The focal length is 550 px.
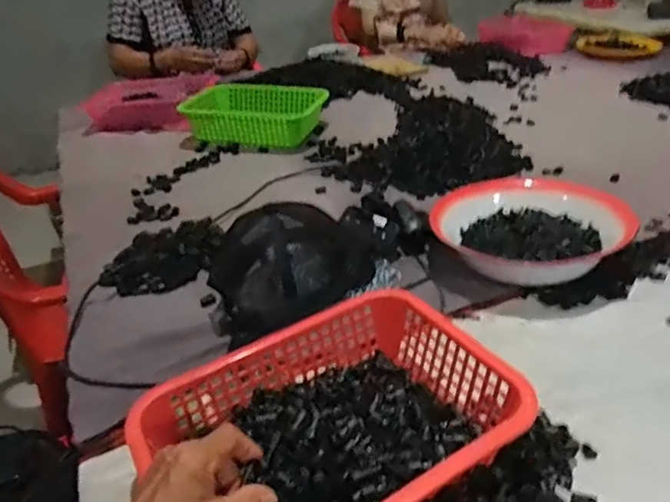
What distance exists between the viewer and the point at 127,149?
3.742 ft

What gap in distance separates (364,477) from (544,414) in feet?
0.67

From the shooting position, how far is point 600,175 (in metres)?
0.96

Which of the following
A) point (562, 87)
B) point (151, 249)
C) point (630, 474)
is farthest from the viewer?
point (562, 87)

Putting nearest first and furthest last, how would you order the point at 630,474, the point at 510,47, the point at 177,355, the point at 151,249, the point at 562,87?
the point at 630,474, the point at 177,355, the point at 151,249, the point at 562,87, the point at 510,47

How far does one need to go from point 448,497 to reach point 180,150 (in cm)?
94.6

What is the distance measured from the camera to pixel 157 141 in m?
1.17

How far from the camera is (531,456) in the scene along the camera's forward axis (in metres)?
0.47

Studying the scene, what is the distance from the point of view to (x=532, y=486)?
44.7 cm

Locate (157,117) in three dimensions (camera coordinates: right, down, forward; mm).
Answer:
(-411, -310, 1276)

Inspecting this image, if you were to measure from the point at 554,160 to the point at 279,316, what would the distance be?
66.6 centimetres

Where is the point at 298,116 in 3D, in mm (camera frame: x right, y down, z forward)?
(-76, -282, 1153)

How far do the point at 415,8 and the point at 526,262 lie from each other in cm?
155.2

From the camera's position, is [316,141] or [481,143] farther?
[316,141]

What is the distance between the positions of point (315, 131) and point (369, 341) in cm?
70.6

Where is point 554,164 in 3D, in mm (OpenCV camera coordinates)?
(401, -158, 1008)

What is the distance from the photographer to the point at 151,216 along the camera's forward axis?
91.3 cm

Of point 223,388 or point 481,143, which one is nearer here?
point 223,388

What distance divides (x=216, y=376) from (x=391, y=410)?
0.539 ft

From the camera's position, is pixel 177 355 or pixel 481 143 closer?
pixel 177 355

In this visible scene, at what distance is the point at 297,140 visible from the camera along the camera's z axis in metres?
1.14

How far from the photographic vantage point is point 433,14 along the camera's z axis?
2048mm

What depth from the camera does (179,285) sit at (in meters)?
0.73
